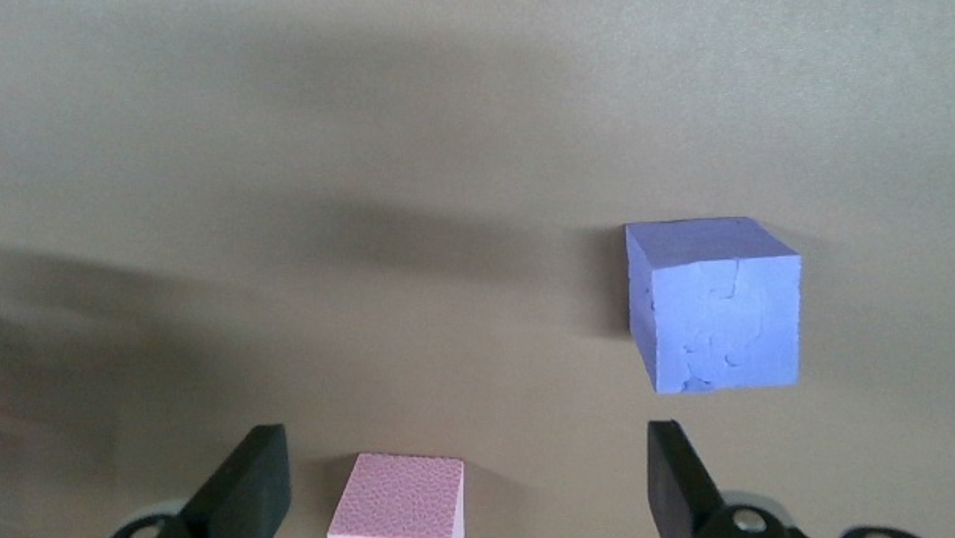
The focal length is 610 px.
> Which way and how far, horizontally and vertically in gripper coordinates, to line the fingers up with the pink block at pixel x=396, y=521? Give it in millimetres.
Left: 44 millimetres, down: 109 millimetres.
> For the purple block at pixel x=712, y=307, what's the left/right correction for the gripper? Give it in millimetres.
Right: 95 millimetres.
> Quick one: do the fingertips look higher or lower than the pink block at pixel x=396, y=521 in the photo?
Higher.
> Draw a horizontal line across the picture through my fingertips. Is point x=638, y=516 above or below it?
Below.
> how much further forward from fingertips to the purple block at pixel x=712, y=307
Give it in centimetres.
Approx. 8.9 centimetres.
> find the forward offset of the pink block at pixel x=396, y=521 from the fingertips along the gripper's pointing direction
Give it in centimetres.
Approx. 12.3 centimetres.
